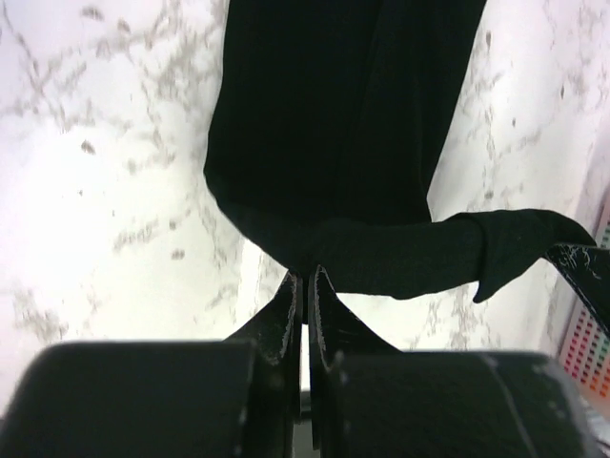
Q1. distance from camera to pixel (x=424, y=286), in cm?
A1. 20.9 cm.

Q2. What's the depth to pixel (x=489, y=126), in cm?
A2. 40.3 cm.

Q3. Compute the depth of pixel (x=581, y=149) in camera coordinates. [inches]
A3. 18.3 in.

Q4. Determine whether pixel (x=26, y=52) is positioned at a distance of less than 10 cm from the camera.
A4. No.

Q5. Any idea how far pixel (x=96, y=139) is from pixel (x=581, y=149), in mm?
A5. 536 mm.

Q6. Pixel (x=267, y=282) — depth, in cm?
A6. 34.7 cm.

